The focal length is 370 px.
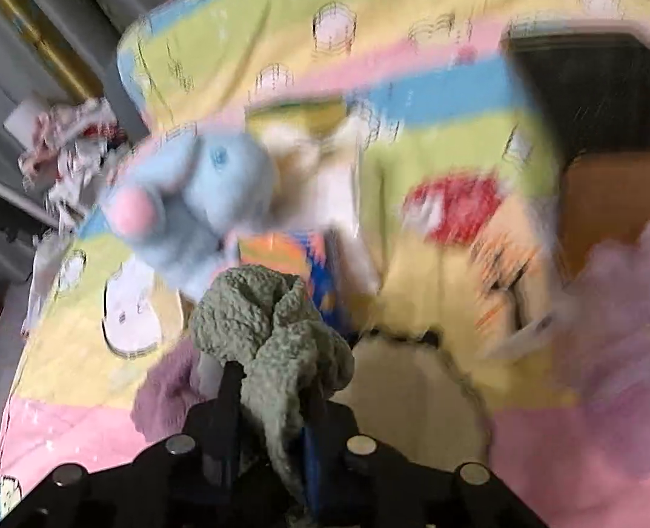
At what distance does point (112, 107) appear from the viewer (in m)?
0.611

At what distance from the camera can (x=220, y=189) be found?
0.183 metres

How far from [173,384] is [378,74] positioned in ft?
1.278

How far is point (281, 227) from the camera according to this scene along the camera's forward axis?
20.9cm

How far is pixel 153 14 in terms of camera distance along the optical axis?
1.842 feet

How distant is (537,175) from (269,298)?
221mm

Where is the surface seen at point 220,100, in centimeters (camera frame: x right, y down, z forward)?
(-16.7, -27.6, 56.4)

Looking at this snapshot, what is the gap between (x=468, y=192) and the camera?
195 mm

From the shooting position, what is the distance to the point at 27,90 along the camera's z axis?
891mm

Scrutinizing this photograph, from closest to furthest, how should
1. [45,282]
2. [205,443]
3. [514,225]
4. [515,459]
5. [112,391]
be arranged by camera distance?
[205,443] < [515,459] < [514,225] < [112,391] < [45,282]

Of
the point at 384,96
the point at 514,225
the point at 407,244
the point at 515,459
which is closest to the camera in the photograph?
the point at 515,459

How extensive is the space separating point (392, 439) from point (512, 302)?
3.50 inches

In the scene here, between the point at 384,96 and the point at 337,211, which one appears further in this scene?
the point at 384,96

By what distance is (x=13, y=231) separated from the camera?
3.270 feet

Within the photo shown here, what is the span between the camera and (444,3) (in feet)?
1.384

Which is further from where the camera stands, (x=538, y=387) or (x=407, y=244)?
(x=407, y=244)

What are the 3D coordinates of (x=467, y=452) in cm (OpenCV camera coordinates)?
(7.1, 8.8, 15.3)

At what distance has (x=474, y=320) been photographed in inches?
7.65

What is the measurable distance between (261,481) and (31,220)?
57.33 inches

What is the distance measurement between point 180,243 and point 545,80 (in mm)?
215

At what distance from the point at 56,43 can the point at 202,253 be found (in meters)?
1.141

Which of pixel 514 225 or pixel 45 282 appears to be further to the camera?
pixel 45 282

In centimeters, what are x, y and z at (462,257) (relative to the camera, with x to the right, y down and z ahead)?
(8.6, -0.5, 22.2)
